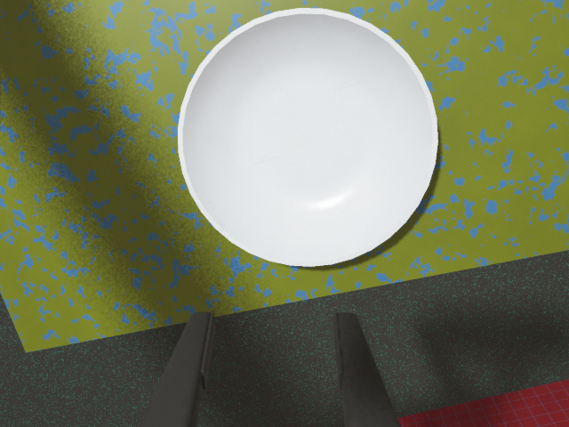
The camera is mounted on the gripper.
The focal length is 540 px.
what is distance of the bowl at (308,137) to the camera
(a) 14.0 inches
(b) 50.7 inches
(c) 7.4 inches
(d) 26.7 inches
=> a
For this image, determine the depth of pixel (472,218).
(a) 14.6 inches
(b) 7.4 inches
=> a
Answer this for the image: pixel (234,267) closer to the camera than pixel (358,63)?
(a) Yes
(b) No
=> b
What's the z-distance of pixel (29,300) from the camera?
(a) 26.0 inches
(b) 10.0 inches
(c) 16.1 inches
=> c
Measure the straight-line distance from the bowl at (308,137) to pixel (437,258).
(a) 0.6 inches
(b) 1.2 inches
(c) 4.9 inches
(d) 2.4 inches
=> c
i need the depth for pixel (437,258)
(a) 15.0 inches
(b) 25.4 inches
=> a
